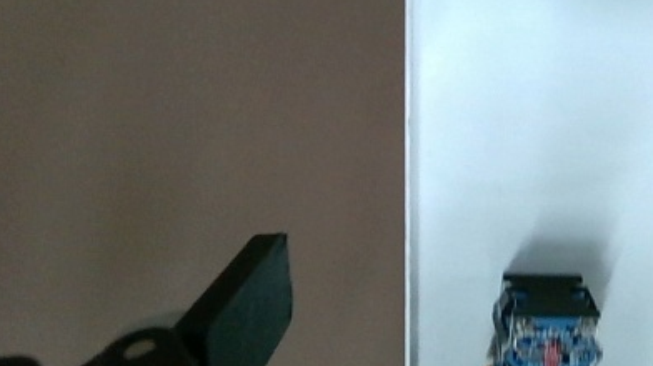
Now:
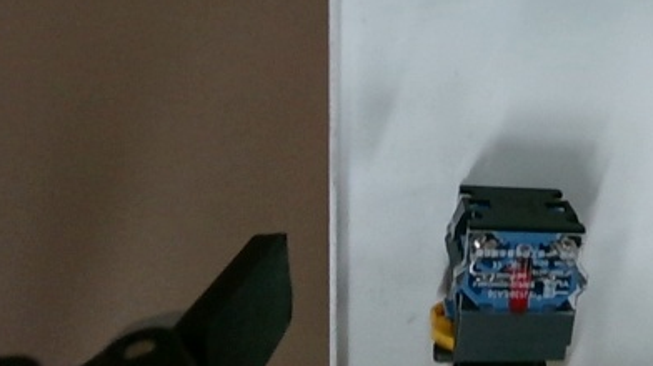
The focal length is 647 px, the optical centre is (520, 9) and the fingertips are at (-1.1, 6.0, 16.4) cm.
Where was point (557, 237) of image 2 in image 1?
[579, 319]
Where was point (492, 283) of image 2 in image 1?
[530, 356]
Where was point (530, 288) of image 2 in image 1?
[559, 359]
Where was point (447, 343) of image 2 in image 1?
out of view
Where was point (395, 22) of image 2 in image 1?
[454, 154]
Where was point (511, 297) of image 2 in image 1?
out of view
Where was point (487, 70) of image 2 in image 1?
[524, 187]
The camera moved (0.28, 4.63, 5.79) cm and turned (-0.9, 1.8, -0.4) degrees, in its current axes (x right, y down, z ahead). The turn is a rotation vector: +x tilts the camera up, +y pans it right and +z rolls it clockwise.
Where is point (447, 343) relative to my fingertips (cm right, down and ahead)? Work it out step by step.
Match in image 1: out of view, so can't triangulate
Depth ≈ 17.7 cm
Right of the camera = (x - centre x) · depth / focal length = (447 - 520) · 17.7 / 647 = -2.0 cm
Down from the camera = (y - centre y) · depth / focal length = (343 - 9) · 17.7 / 647 = 9.1 cm
From the fingertips = (right, down, depth) - fingertips = (-2.0, 9.1, 17.7) - (-1.1, 6.0, 16.4) = (-0.9, 3.1, 1.3) cm
Is that point where the fingertips would close? no
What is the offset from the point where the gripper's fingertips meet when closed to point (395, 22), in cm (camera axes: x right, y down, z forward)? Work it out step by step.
Match in image 1: (454, 154)
Lens distortion: small
Without the rotation = (454, 154) rotated by (0.9, -1.8, 0.4) degrees = (433, 143)
Disparity in y = 143 - 22 = 121 px
Pixels from centre = 143 - 9 = 134 px
Depth = (focal length · move down - pixels from centre · move ahead) / disparity = (647 · 4.63 - 134 · 5.79) / 121 = (2995.61 - 775.86) / 121 = 2219.75 / 121 = 18.3 cm
Right of the camera = (x - centre x) · depth / focal length = (395 - 520) · 18.3 / 647 = -3.5 cm
Down from the camera = (y - centre y) · depth / focal length = (22 - 9) · 18.3 / 647 = 0.4 cm
From the fingertips = (right, down, depth) - fingertips = (-3.5, 0.4, 18.3) - (-1.1, 6.0, 16.4) = (-2.4, -5.6, 1.9) cm
Is that point where the fingertips would close? no
